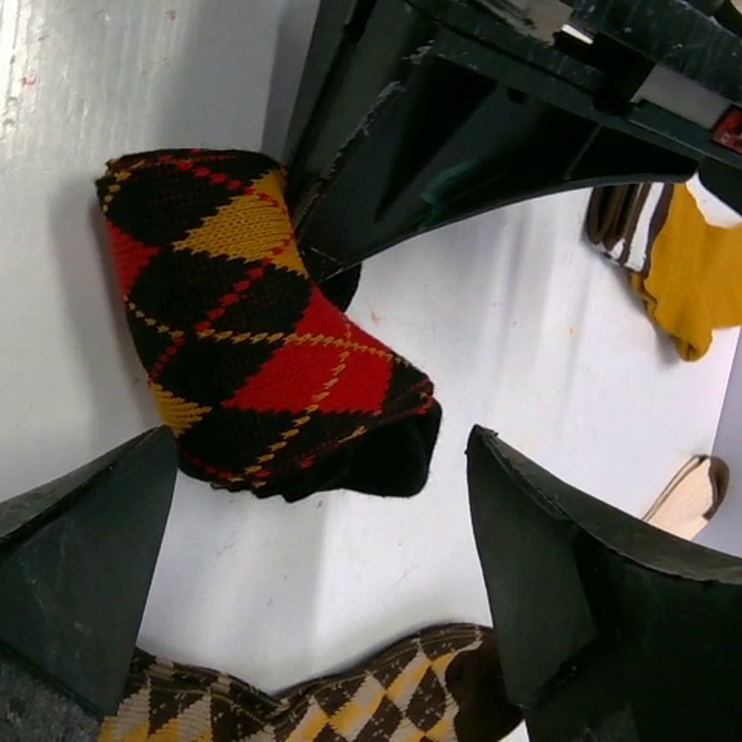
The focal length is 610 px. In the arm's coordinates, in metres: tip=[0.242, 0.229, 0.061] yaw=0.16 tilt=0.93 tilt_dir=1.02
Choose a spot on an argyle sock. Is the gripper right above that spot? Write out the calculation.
Argyle sock: pixel (285, 401)
Spot straight below the gripper: (318, 443)
Offset right in the image ≈ -0.009 m
Offset up in the image ≈ 0.013 m
Image right, in the arm's axes = (cos(yaw), sin(yaw)) = (cos(0.16), sin(0.16)) = (0.987, 0.159)
Image up, in the arm's axes = (-sin(yaw), cos(yaw)) = (-0.159, 0.987)
Move = offset right × image right + offset up × image up = -0.009 × (0.987, 0.159) + 0.013 × (-0.159, 0.987) = (-0.011, 0.011) m
Goal = tip + move = (0.242, 0.229) + (-0.011, 0.011) = (0.231, 0.240) m
Distance to move = √((-0.011)² + 0.011²) = 0.016 m
Lined up (within 0.02 m)? 0.016 < 0.02, so yes
